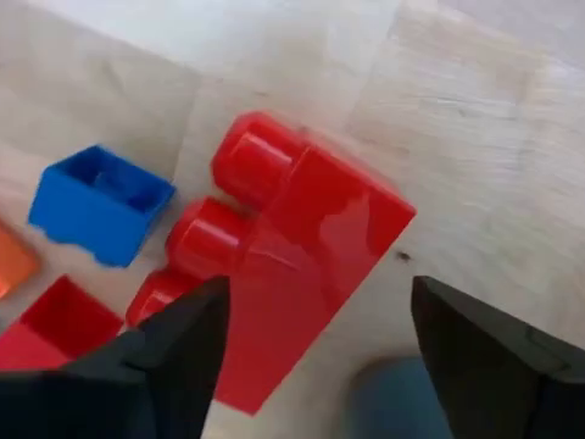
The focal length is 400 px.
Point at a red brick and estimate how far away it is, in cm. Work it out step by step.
Position in the image: (300, 250)
Opposite edges: (190, 204), (334, 315)
Size in pixels = √((334 - 190)² + (315 - 204)²) = 182 px
Physical size ≈ 5.7 cm
Depth = focal length × physical size / size in pixels = 400 × 5.7 / 182 = 12.5 cm
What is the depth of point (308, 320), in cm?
12.6
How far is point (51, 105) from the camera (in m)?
0.129
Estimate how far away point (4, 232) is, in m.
0.144
